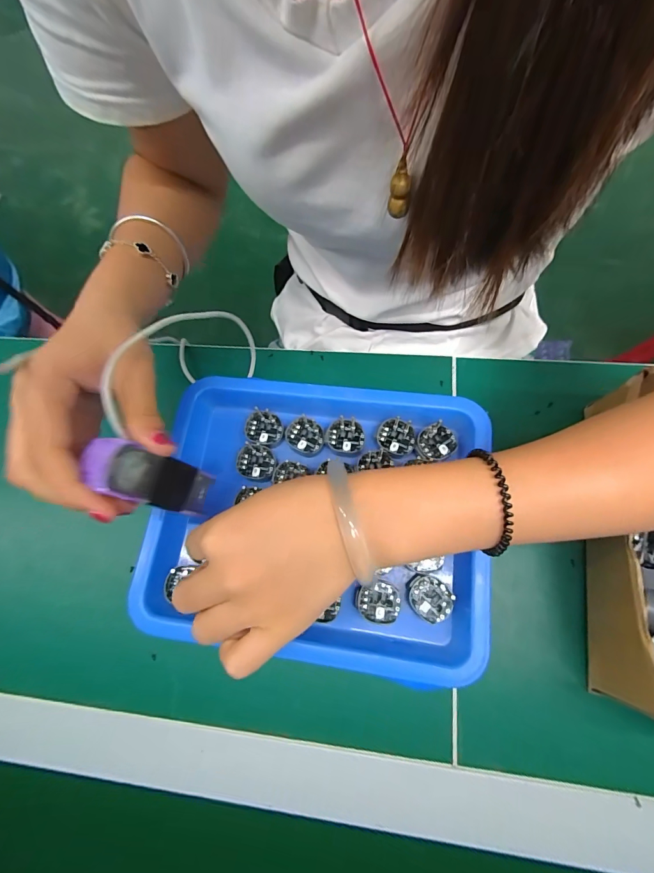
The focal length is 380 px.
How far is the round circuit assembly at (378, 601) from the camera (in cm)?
24.3
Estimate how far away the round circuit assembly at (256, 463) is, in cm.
27.8
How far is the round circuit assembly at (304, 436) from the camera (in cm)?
28.3
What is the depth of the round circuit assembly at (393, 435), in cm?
27.4
